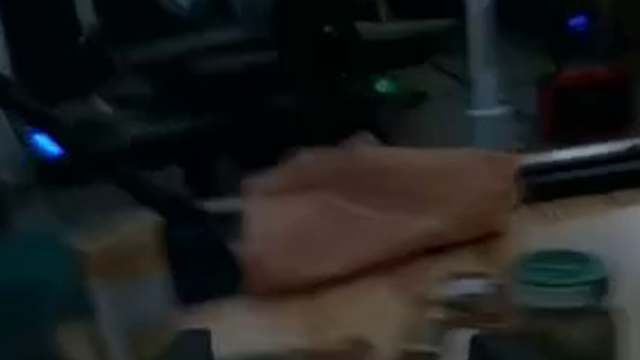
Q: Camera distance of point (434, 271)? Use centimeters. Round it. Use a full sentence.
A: From the viewpoint of this photo, point (434, 271) is 61 cm away.
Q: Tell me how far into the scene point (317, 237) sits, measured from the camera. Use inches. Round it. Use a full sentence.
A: Point (317, 237) sits 25 in from the camera.
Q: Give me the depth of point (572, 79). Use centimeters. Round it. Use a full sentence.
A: Point (572, 79) appears at a camera distance of 295 cm.
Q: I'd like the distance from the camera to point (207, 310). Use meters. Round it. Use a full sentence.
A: The camera sees point (207, 310) at a depth of 0.60 m.
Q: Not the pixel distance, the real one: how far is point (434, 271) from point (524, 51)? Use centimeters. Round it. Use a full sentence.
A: The vector from point (434, 271) to point (524, 51) has a length of 327 cm.
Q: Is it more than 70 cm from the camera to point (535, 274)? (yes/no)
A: No
